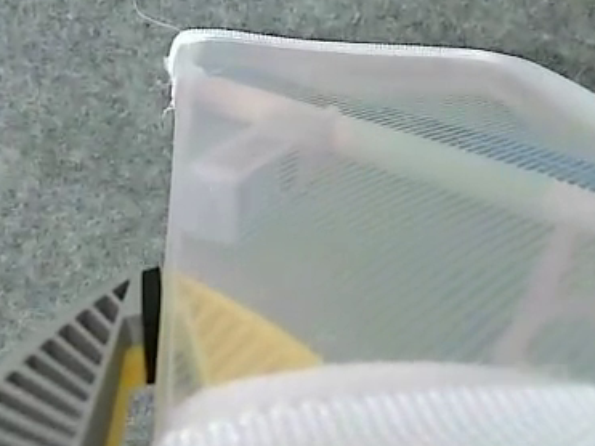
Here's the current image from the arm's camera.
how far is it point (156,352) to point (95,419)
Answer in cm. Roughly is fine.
2 cm
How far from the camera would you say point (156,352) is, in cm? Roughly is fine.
9 cm
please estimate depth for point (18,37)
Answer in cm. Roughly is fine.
24 cm
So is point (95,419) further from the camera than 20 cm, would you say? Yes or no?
No
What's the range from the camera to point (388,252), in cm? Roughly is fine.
20 cm
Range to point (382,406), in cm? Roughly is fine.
7 cm
